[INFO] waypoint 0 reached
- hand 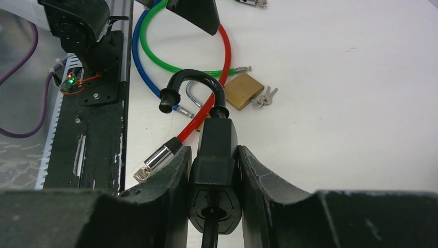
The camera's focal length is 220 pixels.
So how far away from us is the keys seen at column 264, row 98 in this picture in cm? 39.2
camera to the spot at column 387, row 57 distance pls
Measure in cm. 44.2
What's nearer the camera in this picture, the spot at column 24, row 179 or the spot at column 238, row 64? spot at column 24, row 179
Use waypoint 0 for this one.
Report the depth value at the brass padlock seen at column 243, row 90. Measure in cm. 39.1
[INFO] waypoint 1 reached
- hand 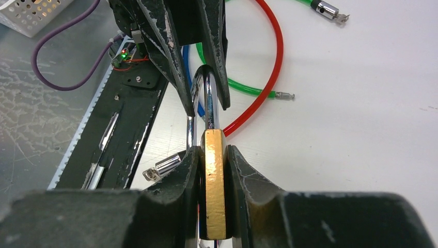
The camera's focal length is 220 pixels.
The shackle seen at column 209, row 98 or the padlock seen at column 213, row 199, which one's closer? padlock
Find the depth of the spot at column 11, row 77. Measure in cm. 46.1
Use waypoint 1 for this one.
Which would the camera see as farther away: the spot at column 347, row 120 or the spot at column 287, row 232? spot at column 347, row 120
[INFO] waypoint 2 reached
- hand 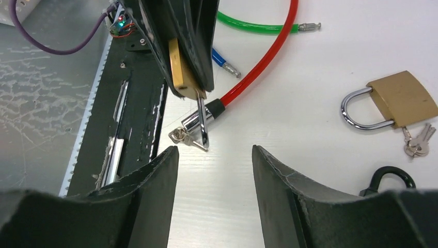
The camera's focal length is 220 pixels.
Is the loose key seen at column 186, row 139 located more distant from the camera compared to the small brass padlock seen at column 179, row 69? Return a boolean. true
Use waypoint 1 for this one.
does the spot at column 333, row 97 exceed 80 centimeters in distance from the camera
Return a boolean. false
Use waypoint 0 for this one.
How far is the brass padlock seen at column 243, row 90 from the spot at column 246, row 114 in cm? 4.2
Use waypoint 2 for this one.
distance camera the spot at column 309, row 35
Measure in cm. 34.4
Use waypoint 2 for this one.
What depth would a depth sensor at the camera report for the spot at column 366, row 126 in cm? 27.2
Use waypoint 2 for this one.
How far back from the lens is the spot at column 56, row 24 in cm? 45.2
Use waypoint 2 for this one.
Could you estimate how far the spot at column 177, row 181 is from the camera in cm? 29.0
